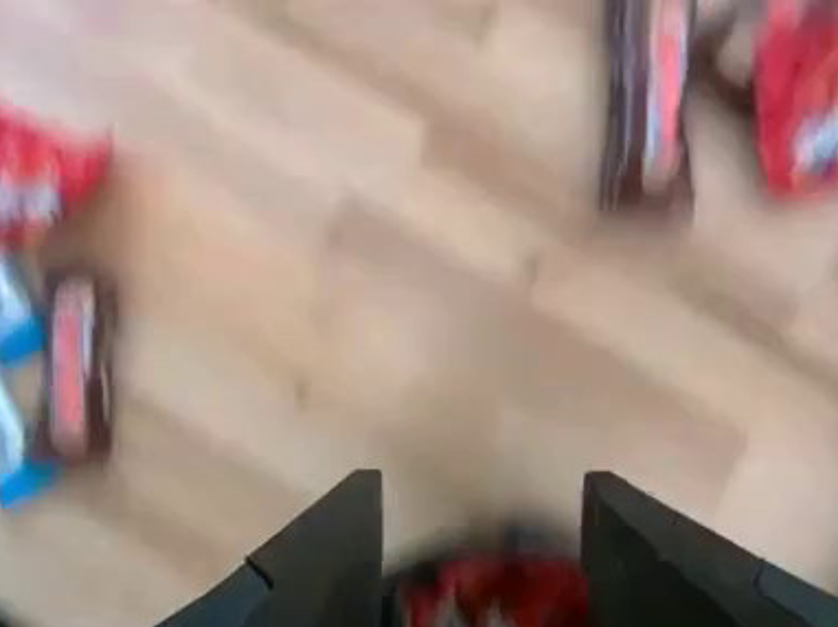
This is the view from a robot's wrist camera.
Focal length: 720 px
Query: Tap the red packet at (36, 172) on its right side, camera view. Does the red packet at (36, 172) end up closer or farther, relative to the dark brown candy bar at (646, 167)?
Result: Farther.
Query: After spinning the image half a turn, is the red packet at (36, 172) on the right-hand side?
Result: Yes.
Query: Which side of the dark brown candy bar at (646, 167) is its far side from the gripper, left or right, as the camera sees it?
Result: Right.
